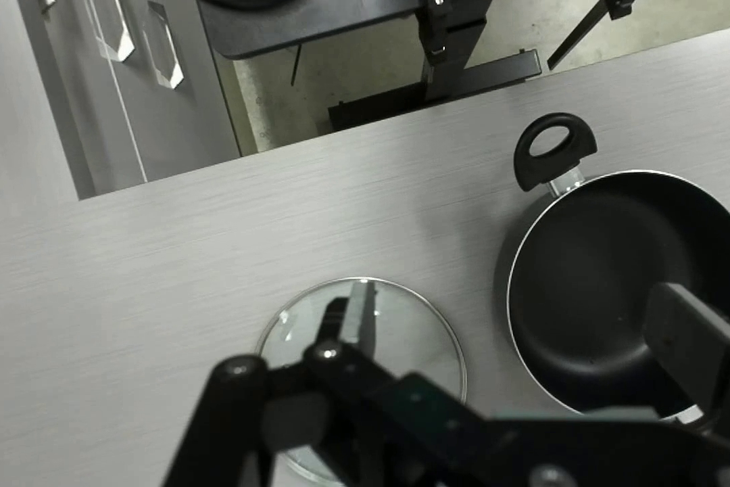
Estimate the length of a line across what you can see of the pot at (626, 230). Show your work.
Real size ~ 24.2 cm
Edges: (546, 391), (670, 174)
Apparent size = sqrt((670 - 546)**2 + (391 - 174)**2) = 250 px
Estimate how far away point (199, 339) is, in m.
0.582
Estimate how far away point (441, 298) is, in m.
0.579
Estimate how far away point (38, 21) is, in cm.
58.9
